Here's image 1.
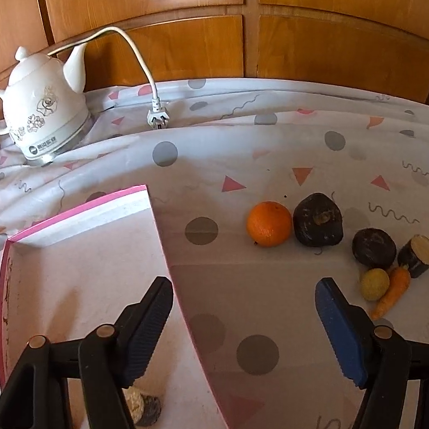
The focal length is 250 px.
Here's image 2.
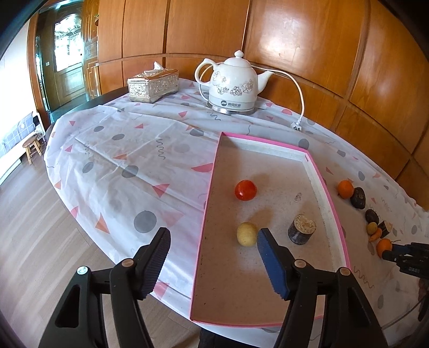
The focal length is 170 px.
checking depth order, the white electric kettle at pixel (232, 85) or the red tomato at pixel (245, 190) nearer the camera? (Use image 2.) The red tomato
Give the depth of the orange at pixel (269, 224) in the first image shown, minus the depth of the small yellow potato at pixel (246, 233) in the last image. 33 mm
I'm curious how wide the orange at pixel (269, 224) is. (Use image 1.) About 39 mm
